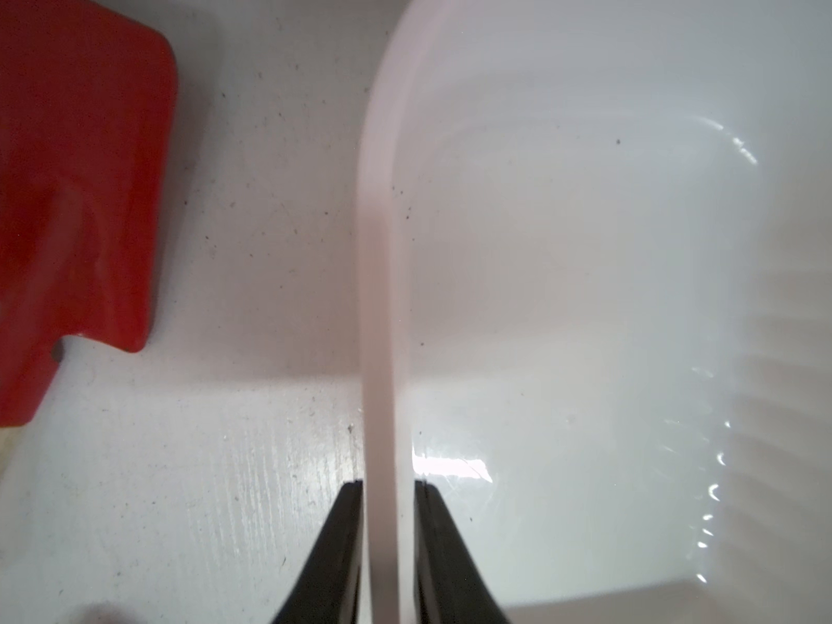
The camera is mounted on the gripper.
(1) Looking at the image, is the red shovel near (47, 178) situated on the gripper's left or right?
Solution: left
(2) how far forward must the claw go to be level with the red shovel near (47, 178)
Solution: 4.9 cm
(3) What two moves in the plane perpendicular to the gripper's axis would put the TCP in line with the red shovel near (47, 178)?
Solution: left: 10.4 cm, then up: 7.3 cm
